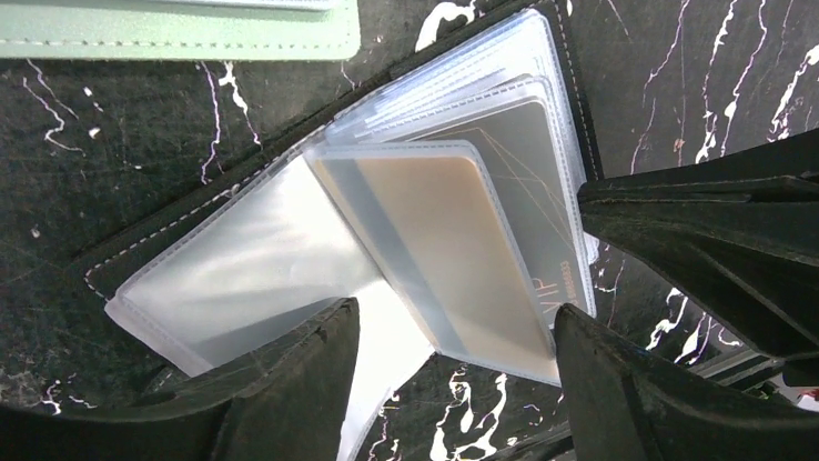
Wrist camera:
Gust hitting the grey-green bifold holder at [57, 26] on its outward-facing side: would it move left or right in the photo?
Right
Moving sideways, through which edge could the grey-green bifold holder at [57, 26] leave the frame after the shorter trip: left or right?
Left
